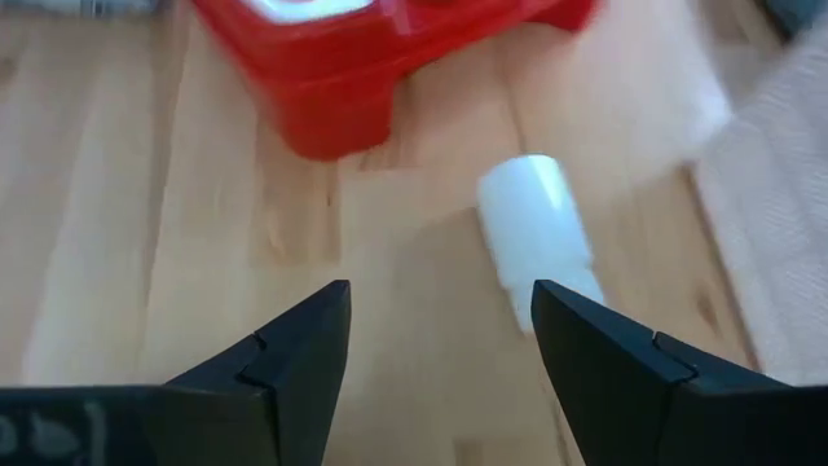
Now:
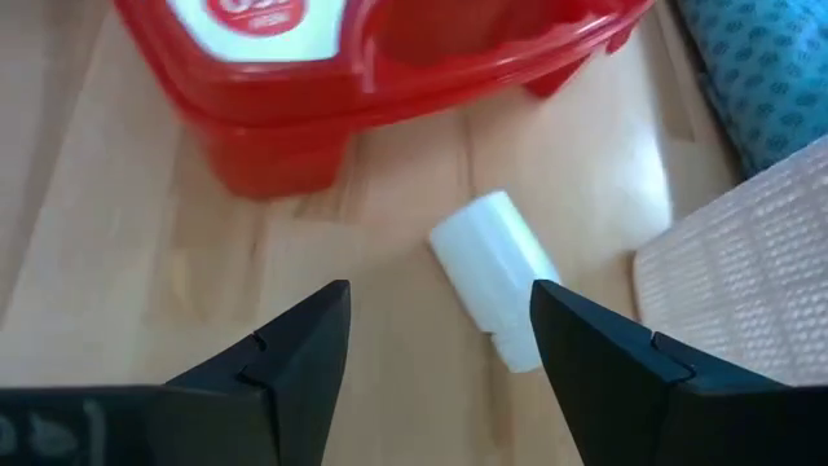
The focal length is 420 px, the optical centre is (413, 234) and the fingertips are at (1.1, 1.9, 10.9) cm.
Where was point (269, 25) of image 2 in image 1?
out of view
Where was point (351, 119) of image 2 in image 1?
[390, 64]
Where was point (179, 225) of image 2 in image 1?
[267, 186]
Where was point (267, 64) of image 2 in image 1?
[317, 20]
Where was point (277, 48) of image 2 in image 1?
[324, 4]
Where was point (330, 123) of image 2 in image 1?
[372, 71]
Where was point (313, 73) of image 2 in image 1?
[354, 21]
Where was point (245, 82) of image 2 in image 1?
[302, 39]
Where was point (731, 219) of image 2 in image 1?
[788, 112]
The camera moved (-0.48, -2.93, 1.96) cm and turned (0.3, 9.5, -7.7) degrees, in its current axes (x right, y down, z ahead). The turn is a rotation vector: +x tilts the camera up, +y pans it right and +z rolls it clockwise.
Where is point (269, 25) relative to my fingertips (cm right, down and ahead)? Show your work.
Match in image 1: out of view, so can't triangulate
Estimated depth ≈ 12.0 cm
Right of the camera = (x − centre x) × depth / focal length = (269 − 413) × 12.0 / 420 = -4.1 cm
Down from the camera = (y − centre y) × depth / focal length = (25 − 234) × 12.0 / 420 = -6.0 cm
From the fingertips = (right, down, depth) − fingertips = (-4.1, -6.0, 12.0) − (1.1, 1.9, 10.9) = (-5.2, -7.9, 1.1) cm
If I closed now, would that point be between the fingertips? no
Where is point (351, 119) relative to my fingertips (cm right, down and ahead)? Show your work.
Match in image 1: (390, 64)
Lens distortion: small
Corrected for the turn = (390, 64) rotated by (-0.3, -9.5, 7.7) degrees = (343, 57)
Disparity in y = 57 − 119 = -62 px
Pixels from centre = 57 − 234 = -177 px
Depth = (focal length × move down − pixels from centre × move ahead) / disparity = (420 × (-2.93) − (-177) × 1.96) / (-62) = (-1230.6 − (-346.92)) / (-62) = -883.68 / (-62) = 14.3 cm
Right of the camera = (x − centre x) × depth / focal length = (351 − 413) × 14.3 / 420 = -2.1 cm
Down from the camera = (y − centre y) × depth / focal length = (119 − 234) × 14.3 / 420 = -3.9 cm
From the fingertips = (right, down, depth) − fingertips = (-2.1, -3.9, 14.3) − (1.1, 1.9, 10.9) = (-3.2, -5.8, 3.4) cm
If I closed now, would that point be between the fingertips? no
